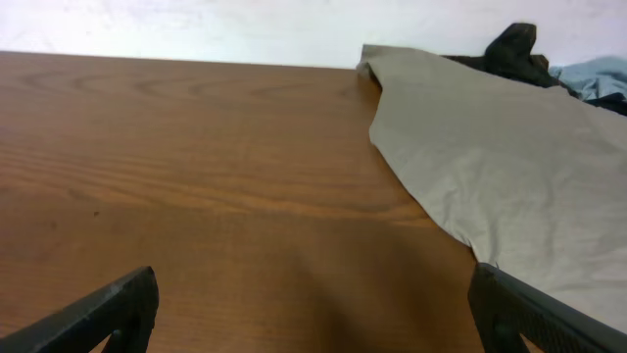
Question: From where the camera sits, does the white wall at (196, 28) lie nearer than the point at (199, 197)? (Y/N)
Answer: N

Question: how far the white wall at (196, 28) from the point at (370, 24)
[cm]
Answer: Looks like 29.4cm.

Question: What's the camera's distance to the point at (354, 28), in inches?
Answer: I'd say 20.4in.

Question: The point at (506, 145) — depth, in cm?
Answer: It's about 36.5cm away.

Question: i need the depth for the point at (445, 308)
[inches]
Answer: Looks like 10.1in.

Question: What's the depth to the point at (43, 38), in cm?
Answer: Depth: 57.9cm.

